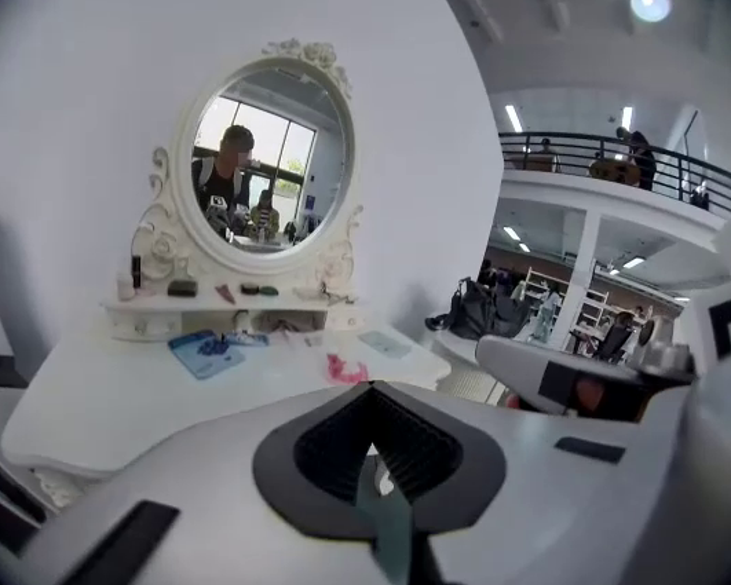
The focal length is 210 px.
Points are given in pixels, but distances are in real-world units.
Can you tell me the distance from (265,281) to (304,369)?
28.4cm

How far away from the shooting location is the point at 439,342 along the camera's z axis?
0.817 meters

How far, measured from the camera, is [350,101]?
492mm

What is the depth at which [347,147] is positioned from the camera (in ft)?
1.907

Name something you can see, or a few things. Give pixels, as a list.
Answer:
- tabletop (110,388)

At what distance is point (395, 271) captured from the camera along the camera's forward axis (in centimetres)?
92.0

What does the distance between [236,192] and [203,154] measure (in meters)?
0.126

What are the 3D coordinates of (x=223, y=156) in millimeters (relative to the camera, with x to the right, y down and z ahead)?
(-357, -338, 402)

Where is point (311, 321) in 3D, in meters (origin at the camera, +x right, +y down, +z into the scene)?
(-0.162, 0.088, 0.613)

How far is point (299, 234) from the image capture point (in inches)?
24.01

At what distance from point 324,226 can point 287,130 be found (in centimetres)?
30.9

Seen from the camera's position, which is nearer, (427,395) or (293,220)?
(427,395)

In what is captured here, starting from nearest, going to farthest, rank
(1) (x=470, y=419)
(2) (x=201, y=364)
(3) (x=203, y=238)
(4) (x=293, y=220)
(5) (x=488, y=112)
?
(1) (x=470, y=419)
(2) (x=201, y=364)
(3) (x=203, y=238)
(4) (x=293, y=220)
(5) (x=488, y=112)

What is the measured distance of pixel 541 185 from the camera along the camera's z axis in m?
2.268

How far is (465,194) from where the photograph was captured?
43.79 inches

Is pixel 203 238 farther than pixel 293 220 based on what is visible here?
No

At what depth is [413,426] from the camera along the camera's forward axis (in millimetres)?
76

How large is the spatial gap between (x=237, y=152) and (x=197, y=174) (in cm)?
11.6
